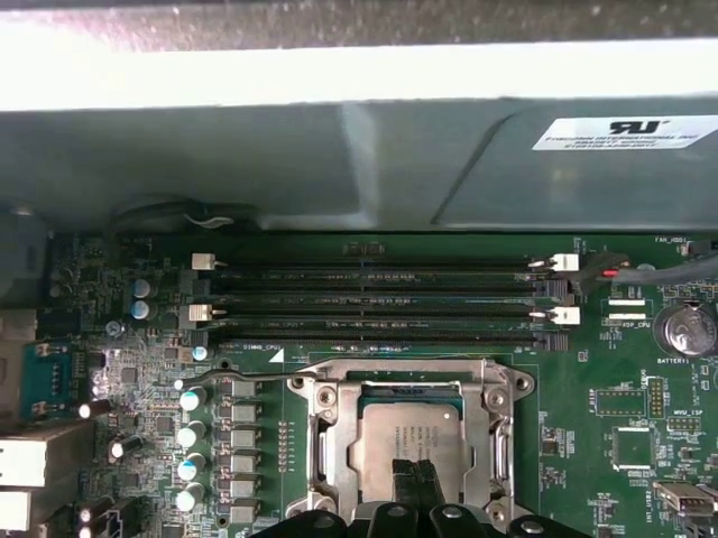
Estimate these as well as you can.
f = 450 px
What's the z-distance of the spot at pixel <190, 383> from the camera? Answer in cm. Return JSON.

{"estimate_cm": 19.0}

How far back from the lens is the cpu cover @ <477, 450>? Answer in cm. Return JSON.

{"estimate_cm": 17.6}

What's the depth of the circuit board @ <606, 371> in this frame? Answer in cm. Return JSON.

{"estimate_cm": 18.3}

please estimate depth for the spot at pixel <679, 455>
Answer in cm. Return JSON.

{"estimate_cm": 18.0}

which is nearer, the spot at pixel <136, 428> or the spot at pixel <497, 159>
Return JSON.

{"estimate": "spot at pixel <497, 159>"}

